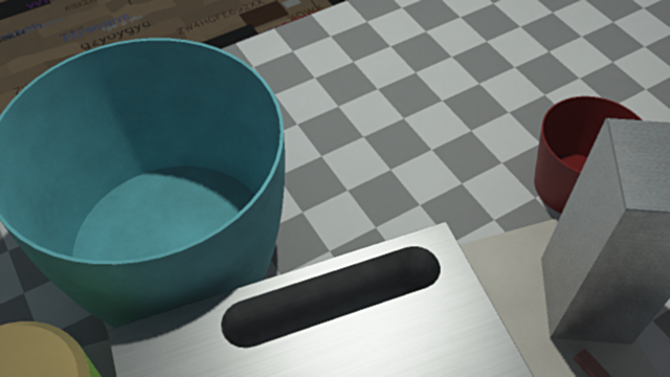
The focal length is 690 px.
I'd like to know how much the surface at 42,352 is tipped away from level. ~0°
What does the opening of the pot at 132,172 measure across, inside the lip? ~16 centimeters
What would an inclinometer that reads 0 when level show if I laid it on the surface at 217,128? ~81°
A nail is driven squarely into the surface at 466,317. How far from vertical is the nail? ~0°
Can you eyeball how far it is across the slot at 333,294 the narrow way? ~3 centimeters
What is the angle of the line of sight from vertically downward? ~37°
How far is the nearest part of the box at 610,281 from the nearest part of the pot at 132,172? ~17 centimeters
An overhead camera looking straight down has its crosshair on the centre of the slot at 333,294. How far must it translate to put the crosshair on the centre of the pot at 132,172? ~14 centimeters
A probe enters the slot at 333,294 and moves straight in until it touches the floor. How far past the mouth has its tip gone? ~4 centimeters
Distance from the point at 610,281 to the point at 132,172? ~34 centimeters
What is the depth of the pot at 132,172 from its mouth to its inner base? ~11 centimeters
